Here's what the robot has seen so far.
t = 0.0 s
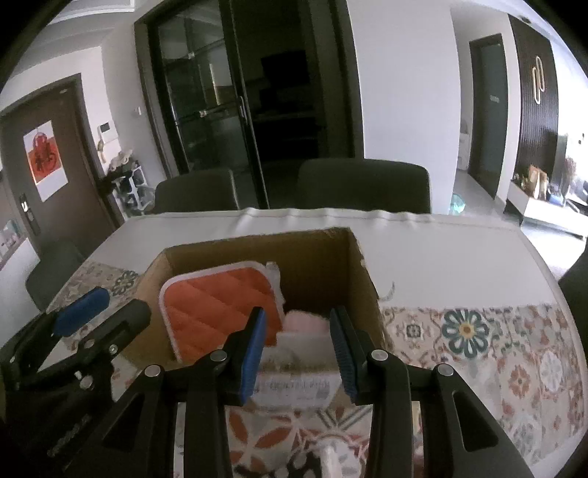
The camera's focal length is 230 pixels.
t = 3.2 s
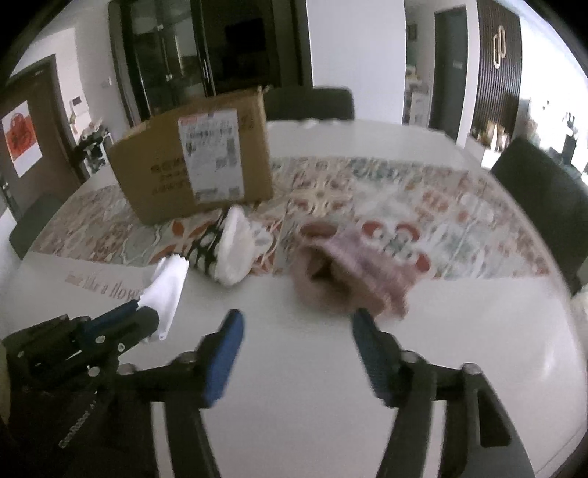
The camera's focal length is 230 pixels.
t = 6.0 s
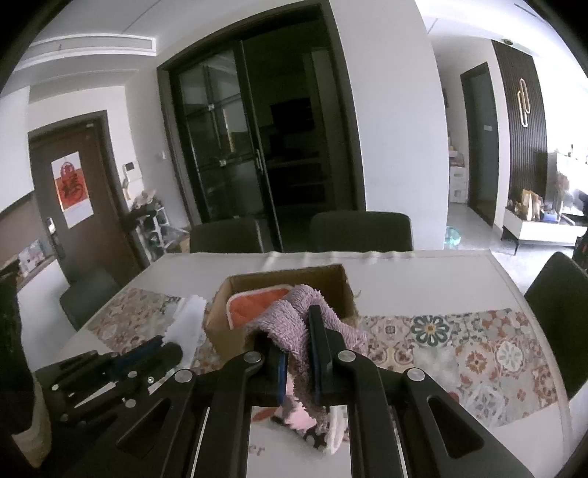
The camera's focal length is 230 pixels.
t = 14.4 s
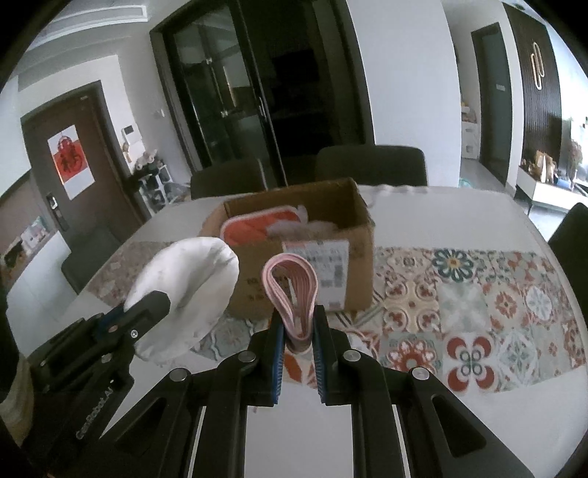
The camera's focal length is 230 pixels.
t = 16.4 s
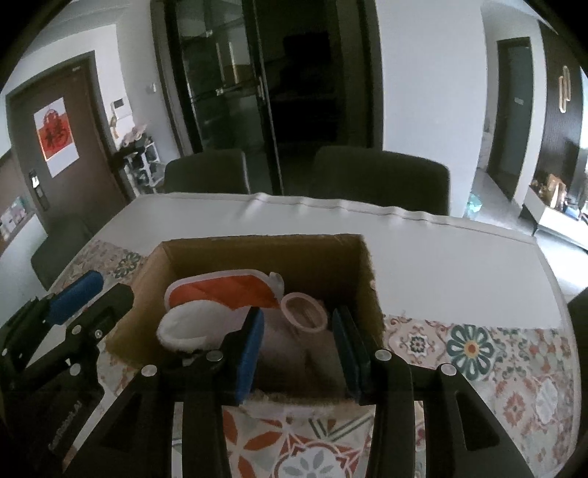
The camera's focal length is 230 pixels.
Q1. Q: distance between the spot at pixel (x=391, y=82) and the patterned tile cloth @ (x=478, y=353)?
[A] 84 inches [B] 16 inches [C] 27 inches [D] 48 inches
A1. D

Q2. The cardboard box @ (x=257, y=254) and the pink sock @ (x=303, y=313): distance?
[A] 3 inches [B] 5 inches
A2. A

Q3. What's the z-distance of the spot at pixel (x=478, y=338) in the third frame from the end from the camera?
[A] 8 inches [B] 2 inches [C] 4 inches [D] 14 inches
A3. D

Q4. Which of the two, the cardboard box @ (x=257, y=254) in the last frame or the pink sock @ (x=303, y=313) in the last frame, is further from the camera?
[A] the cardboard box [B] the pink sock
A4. A

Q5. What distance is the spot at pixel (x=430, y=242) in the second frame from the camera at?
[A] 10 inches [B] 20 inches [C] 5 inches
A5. A

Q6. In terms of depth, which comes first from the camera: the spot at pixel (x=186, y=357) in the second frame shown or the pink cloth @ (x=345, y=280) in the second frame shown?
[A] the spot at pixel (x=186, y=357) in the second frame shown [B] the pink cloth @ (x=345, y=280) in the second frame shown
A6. A

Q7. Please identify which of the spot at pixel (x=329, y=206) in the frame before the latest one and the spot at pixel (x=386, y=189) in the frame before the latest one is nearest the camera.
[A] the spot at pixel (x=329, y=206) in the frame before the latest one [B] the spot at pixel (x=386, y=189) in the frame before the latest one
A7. A

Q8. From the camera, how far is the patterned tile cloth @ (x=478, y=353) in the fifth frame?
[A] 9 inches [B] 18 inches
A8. A

